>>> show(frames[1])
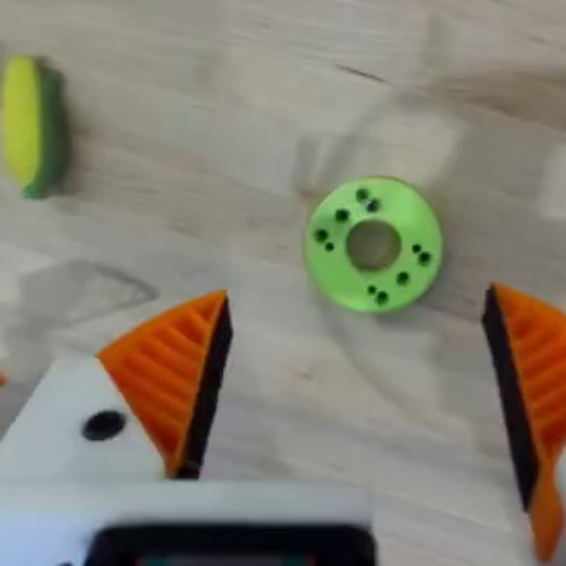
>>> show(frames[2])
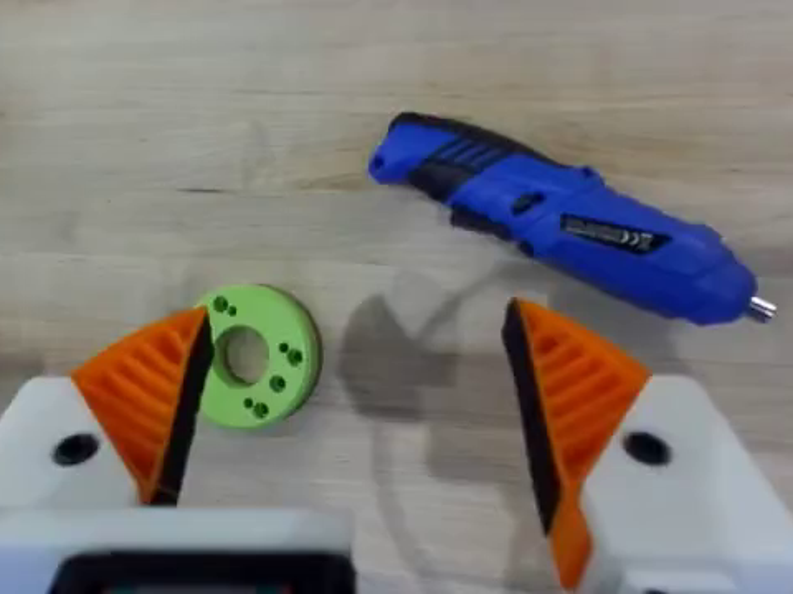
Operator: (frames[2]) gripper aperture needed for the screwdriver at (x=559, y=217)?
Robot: 0.051 meters.
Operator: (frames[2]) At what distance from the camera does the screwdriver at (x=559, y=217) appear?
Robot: 0.304 meters.
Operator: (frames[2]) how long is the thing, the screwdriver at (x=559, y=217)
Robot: 0.221 meters.
